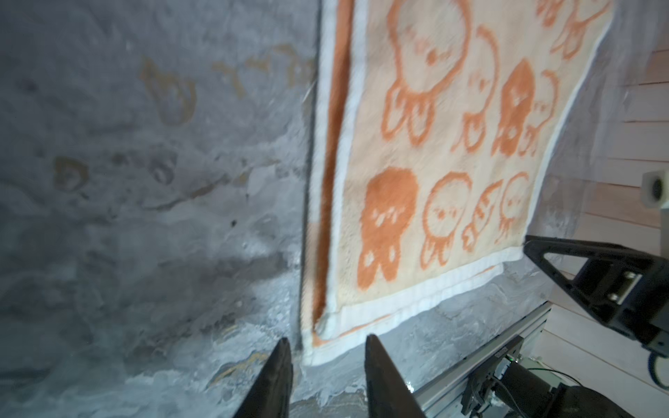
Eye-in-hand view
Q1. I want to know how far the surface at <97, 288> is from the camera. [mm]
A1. About 73 mm

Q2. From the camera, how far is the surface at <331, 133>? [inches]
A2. About 4.0 in

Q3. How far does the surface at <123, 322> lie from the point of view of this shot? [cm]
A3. About 8.0 cm

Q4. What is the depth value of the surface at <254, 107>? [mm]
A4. About 84 mm

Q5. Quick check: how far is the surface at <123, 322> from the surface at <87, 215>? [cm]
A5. About 3.6 cm

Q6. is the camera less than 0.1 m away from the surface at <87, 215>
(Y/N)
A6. Y

